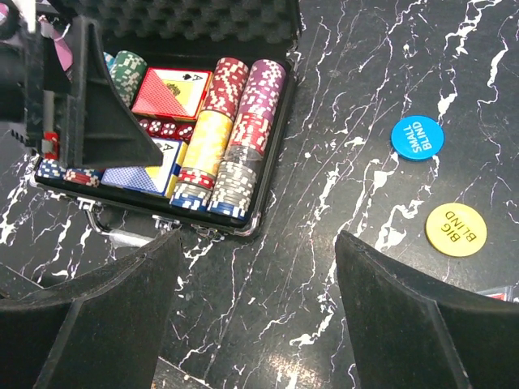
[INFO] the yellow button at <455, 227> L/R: right
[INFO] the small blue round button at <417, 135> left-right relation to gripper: right
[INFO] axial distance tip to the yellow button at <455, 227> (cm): 9
